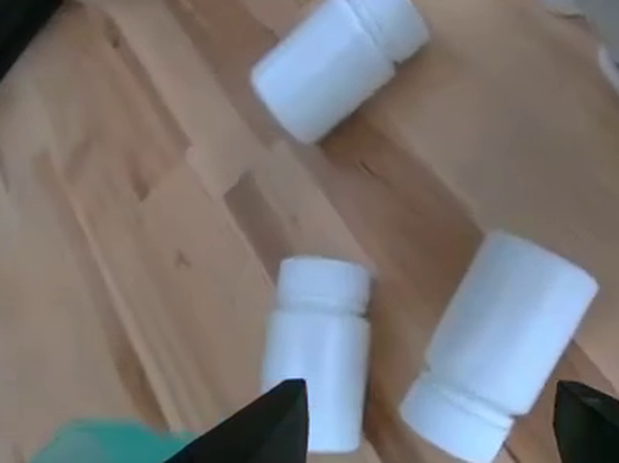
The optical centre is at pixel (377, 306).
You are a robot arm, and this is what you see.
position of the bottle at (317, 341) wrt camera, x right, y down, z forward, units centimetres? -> -2.5, 1.3, 20.3
